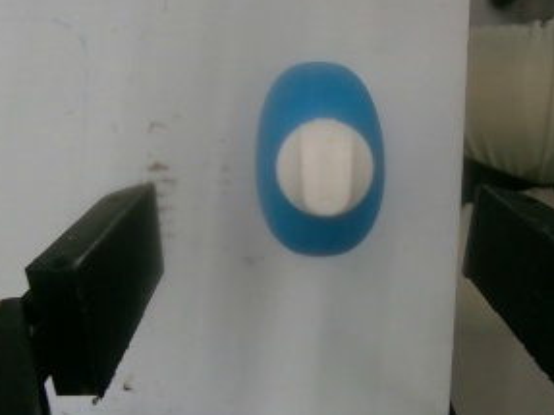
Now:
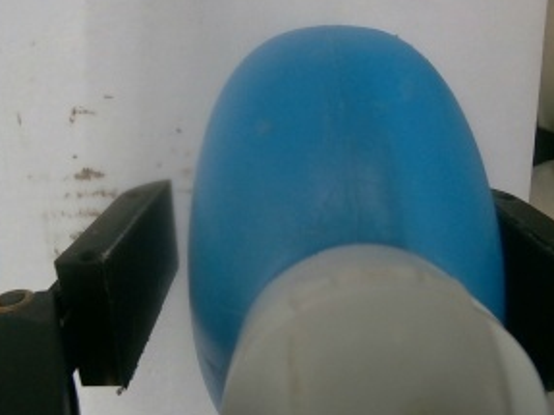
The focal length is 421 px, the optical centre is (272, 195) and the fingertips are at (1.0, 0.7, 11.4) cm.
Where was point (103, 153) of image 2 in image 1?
[168, 153]
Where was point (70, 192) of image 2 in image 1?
[143, 178]
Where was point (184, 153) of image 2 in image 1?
[225, 155]
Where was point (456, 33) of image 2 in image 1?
[406, 84]
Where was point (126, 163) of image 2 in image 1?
[184, 160]
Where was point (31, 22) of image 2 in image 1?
[131, 65]
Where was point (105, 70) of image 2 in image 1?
[175, 97]
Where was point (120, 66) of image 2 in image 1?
[186, 95]
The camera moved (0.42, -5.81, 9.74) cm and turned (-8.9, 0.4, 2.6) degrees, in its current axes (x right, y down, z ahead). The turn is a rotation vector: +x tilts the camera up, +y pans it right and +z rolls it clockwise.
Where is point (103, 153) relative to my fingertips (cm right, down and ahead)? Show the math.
Same point in image 1: (168, 153)
Lens distortion: small
With the camera's turn undone = (168, 153) rotated by (8.9, -0.4, -2.6) degrees = (159, 90)
Disparity in y = 90 - 153 = -63 px
Pixels from centre = 90 - 195 = -105 px
Depth = (focal length * move down - pixels from centre * move ahead) / disparity = (421 * (-5.81) - (-105) * 9.74) / (-63) = (-2446.01 - (-1022.7)) / (-63) = -1423.31 / (-63) = 22.6 cm
Right of the camera = (x - centre x) * depth / focal length = (103 - 272) * 22.6 / 421 = -9.1 cm
Down from the camera = (y - centre y) * depth / focal length = (153 - 195) * 22.6 / 421 = -2.3 cm
From the fingertips = (right, down, depth) - fingertips = (-9.1, -2.3, 22.6) - (1.0, 0.7, 11.4) = (-10.1, -3.0, 11.2) cm
If I closed now, would that point be between the fingertips? no
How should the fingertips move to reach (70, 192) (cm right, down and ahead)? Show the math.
Same point in image 1: (143, 178)
Lens distortion: small
With the camera's turn undone = (143, 178) rotated by (8.9, -0.4, -2.6) degrees = (135, 118)
Disparity in y = 118 - 192 = -74 px
Pixels from centre = 118 - 195 = -77 px
Depth = (focal length * move down - pixels from centre * move ahead) / disparity = (421 * (-5.81) - (-77) * 9.74) / (-74) = (-2446.01 - (-749.98)) / (-74) = -1696.03 / (-74) = 22.9 cm
Right of the camera = (x - centre x) * depth / focal length = (70 - 272) * 22.9 / 421 = -11.0 cm
Down from the camera = (y - centre y) * depth / focal length = (192 - 195) * 22.9 / 421 = -0.2 cm
From the fingertips = (right, down, depth) - fingertips = (-11.0, -0.2, 22.9) - (1.0, 0.7, 11.4) = (-12.0, -0.9, 11.5) cm
If I closed now, would that point be between the fingertips? no
